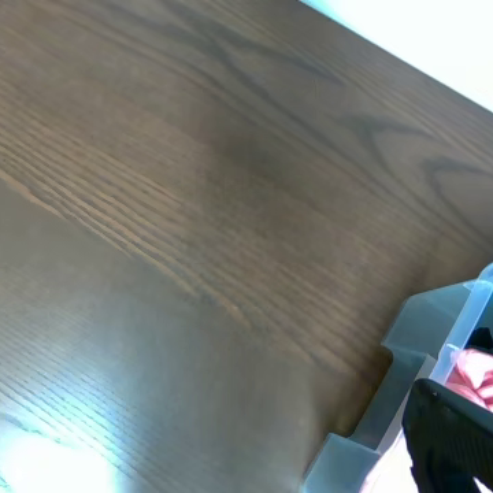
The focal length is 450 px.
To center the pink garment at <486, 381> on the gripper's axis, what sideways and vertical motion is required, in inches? 9.2 inches to the right, 6.6 inches down
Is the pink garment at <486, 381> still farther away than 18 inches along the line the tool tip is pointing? no
